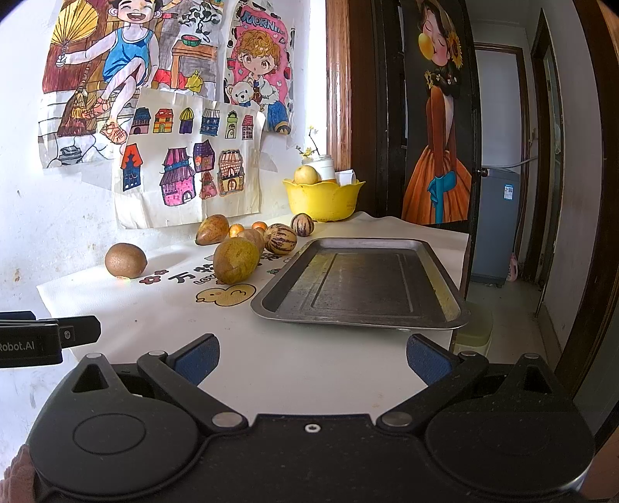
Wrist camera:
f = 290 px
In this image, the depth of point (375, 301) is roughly 294 mm.
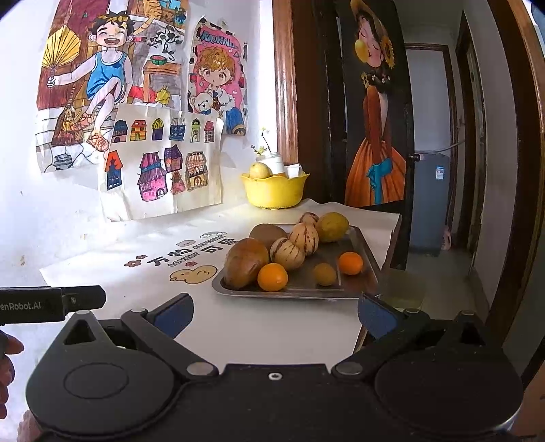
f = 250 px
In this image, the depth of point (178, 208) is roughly 590 mm.
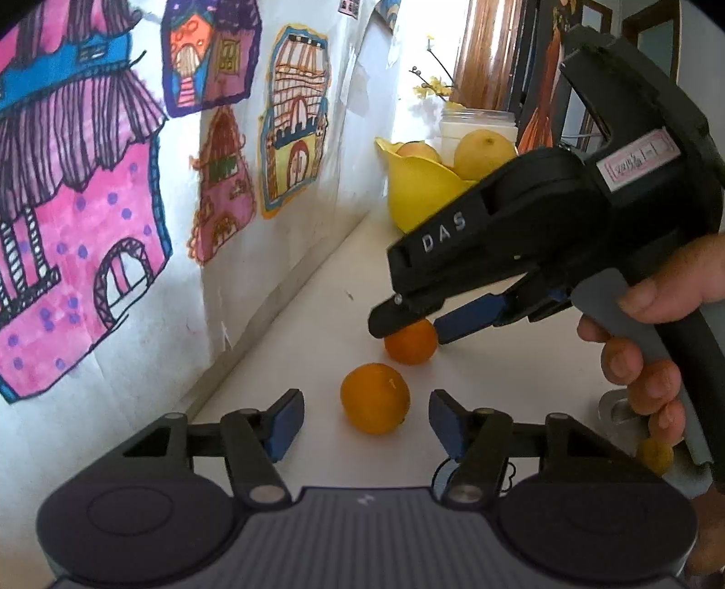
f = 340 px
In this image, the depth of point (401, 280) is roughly 132 mm.
